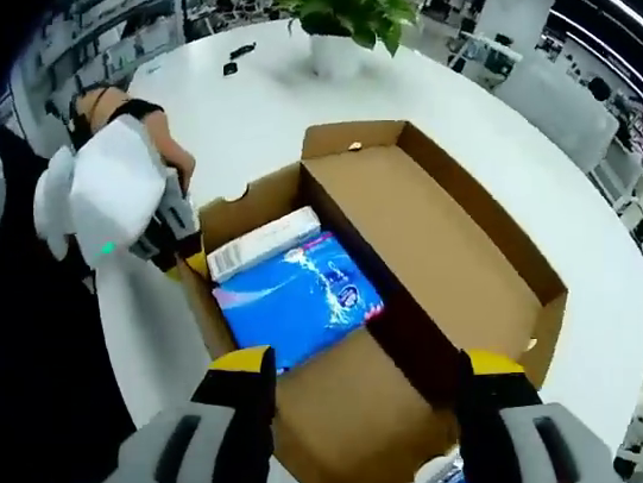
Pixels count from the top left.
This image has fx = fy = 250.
Prompt: Pixel column 521, row 145 is how far from the camera? [centimetres] A rough figure will do. Return JSON.
Response: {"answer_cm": 46}

Prompt: Pixel column 187, row 85 is how far from the camera? [centimetres] A rough figure will do. Return JSON.
Response: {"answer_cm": 60}

Prompt: Pixel column 214, row 193 is how far from the camera? [centimetres] A rough figure will do. Return JSON.
Response: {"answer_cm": 36}

Prompt: Pixel column 257, row 158 is how far from the camera? [centimetres] A rough figure will do. Return JSON.
Response: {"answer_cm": 39}

Prompt: Pixel column 264, row 252 is how far from the camera? [centimetres] A rough figure will do. Return JSON.
Response: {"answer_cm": 23}

Prompt: Pixel column 177, row 344 is how far from the camera? [centimetres] A rough figure will do. Return JSON.
Response: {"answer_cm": 24}

Prompt: Checking: how far is pixel column 257, row 158 from pixel column 521, row 145? [centimetres] A rough figure will do. Return JSON.
Response: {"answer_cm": 63}

Prompt: What's the length of the vector from pixel column 264, row 252 to pixel column 317, row 215? [centimetres] A rough figure will do. Return JSON.
Response: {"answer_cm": 7}

